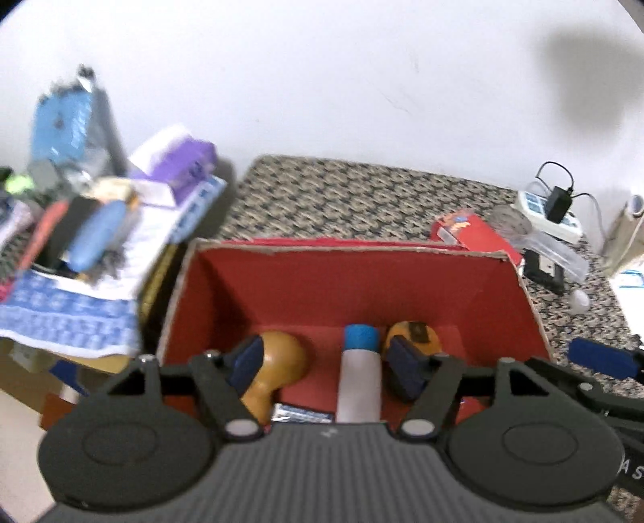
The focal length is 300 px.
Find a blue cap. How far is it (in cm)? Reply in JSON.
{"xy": [362, 337], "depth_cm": 30.4}
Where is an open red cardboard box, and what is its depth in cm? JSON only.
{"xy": [354, 282], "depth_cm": 27.6}
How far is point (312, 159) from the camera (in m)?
0.592
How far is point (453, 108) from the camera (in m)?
0.502
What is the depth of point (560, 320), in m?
0.367
